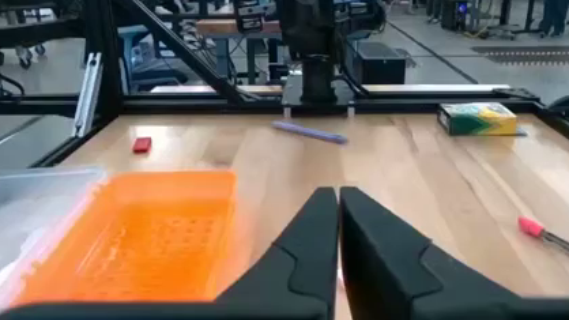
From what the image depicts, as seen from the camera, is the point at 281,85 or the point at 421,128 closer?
the point at 421,128

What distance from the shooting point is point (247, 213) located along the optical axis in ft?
1.539

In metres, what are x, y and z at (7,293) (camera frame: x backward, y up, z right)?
(-0.321, -0.093, -0.193)

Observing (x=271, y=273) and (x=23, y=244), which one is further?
(x=23, y=244)

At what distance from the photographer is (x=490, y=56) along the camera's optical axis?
417.6cm

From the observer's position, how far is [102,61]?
0.751m

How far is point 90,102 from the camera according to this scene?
0.714 metres

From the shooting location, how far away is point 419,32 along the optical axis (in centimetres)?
469.2

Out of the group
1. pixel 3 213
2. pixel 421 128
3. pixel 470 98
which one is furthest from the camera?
pixel 470 98

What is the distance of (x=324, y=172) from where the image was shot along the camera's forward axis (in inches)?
21.76

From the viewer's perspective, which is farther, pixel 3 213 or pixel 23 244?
pixel 3 213

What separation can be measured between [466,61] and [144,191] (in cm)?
411.9

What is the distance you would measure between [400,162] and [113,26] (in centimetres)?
51.7

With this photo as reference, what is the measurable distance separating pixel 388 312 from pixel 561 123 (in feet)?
2.316

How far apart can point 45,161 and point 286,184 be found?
0.336 metres

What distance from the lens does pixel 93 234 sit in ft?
1.360

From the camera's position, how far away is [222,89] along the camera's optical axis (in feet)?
2.534

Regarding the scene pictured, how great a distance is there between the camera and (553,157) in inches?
22.40

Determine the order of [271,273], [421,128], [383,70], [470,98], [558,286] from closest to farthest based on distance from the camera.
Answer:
1. [271,273]
2. [558,286]
3. [421,128]
4. [470,98]
5. [383,70]

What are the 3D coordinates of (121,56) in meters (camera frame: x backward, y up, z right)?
(-0.783, 0.183, -0.286)

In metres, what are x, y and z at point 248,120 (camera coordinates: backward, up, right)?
(-0.736, 0.066, -0.059)

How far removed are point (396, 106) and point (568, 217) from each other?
36.2cm

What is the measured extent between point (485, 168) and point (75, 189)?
1.585 feet
